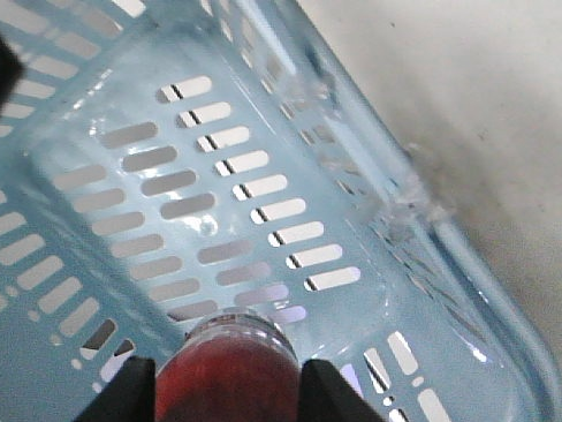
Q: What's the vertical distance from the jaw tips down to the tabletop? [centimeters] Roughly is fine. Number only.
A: 18
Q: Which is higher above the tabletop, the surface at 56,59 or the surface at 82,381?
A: surface at 56,59
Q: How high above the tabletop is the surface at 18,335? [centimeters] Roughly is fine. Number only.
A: 4
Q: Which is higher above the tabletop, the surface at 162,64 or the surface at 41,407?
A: surface at 41,407
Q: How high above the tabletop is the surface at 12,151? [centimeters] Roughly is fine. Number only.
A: 2
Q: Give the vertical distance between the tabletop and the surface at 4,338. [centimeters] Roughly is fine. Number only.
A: 5
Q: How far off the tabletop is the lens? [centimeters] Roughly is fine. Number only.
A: 31
